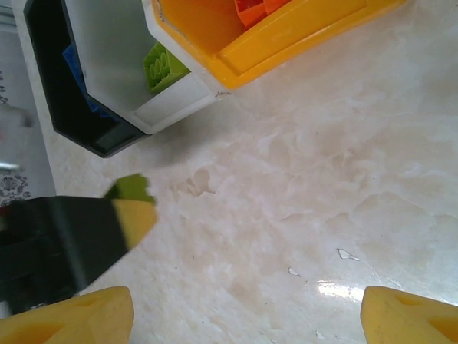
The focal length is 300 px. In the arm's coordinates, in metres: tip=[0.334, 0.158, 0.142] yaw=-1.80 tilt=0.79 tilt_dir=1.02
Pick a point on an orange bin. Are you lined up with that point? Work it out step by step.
Orange bin: at (207, 27)
Where the gripper would land if lowered straight down: (393, 210)
Offset right in the image ≈ -0.105 m
Offset up in the image ≈ 0.113 m
Image right, in the arm's axes = (cos(yaw), sin(yaw)) = (cos(-1.80), sin(-1.80)) = (-0.227, -0.974)
Image up, in the arm's axes = (-sin(yaw), cos(yaw)) = (0.974, -0.227)
Move = offset right × image right + offset up × image up = -0.105 × (-0.227, -0.974) + 0.113 × (0.974, -0.227) = (0.134, 0.077) m
Goal = tip + move = (0.334, 0.158) + (0.134, 0.077) = (0.468, 0.235) m
Length of the move = √(0.134² + 0.077²) = 0.155 m
Lined up (within 0.02 m)? 0.155 ≥ 0.02, so no
